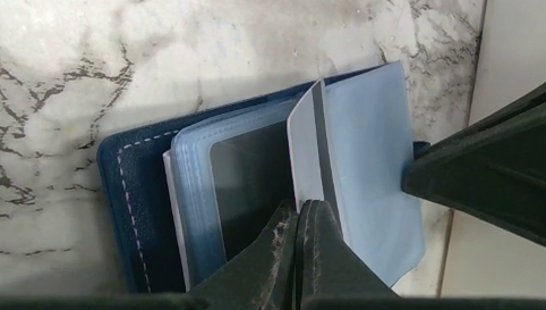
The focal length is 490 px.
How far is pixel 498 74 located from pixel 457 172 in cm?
13.6

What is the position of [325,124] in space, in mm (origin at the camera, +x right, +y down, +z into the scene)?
(18, -10, 167)

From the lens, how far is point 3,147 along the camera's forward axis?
0.351 ft

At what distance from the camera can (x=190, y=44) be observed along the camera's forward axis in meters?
0.141

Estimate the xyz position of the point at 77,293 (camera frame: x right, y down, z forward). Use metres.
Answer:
(-0.045, 0.032, 0.120)

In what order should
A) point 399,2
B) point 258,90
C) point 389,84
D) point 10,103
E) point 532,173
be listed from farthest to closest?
point 399,2
point 389,84
point 532,173
point 258,90
point 10,103

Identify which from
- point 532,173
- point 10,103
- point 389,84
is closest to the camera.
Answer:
point 10,103

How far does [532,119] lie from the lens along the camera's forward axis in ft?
0.574

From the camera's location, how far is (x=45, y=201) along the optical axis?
0.372 feet

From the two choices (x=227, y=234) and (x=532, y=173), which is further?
(x=532, y=173)

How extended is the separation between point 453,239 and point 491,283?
0.110 feet

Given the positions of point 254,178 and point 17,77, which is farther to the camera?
point 254,178

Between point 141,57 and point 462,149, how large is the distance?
0.129 meters

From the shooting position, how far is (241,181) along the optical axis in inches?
5.46

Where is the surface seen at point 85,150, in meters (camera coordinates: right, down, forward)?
(-0.043, -0.001, 0.120)

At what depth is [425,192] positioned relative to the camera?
0.205 m

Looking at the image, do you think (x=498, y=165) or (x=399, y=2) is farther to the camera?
(x=399, y=2)

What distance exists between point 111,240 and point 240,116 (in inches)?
1.79

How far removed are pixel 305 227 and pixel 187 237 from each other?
30mm

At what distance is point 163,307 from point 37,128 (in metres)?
0.089

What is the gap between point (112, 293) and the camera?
12.6 centimetres

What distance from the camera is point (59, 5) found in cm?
11.4

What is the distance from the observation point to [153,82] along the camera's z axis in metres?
0.132
